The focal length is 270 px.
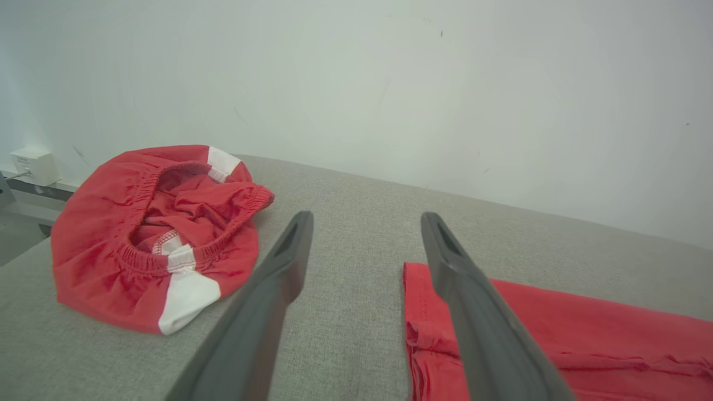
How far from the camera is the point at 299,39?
527 mm

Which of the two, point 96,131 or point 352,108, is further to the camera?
point 96,131

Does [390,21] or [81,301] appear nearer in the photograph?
[81,301]

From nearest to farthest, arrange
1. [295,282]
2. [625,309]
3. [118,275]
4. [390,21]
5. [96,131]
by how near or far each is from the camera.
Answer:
[295,282]
[118,275]
[625,309]
[390,21]
[96,131]

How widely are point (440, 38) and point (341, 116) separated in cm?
24.5

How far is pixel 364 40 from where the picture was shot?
519 millimetres

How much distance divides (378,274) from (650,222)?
0.817 meters

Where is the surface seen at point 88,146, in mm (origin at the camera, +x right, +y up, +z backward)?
(-713, 171, -672)

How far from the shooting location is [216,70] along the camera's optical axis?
565mm

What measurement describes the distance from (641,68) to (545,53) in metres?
0.200

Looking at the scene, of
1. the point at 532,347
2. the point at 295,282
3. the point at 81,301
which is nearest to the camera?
the point at 532,347

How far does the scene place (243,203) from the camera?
26.3cm

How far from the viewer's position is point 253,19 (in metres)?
0.517

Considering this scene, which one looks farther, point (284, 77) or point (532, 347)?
point (284, 77)

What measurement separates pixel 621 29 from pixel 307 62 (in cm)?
60.3

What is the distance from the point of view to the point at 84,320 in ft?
0.589

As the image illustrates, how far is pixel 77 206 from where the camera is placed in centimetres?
21.6

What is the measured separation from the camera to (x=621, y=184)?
0.604 m

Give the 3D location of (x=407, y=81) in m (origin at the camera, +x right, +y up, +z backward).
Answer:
(0.101, 0.266, -0.547)

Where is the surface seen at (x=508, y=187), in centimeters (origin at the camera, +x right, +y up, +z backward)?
(35.7, 5.6, -63.4)

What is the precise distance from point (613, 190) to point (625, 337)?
22.25 inches

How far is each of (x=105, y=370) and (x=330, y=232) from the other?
0.669ft

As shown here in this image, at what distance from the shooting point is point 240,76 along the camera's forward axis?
567 mm
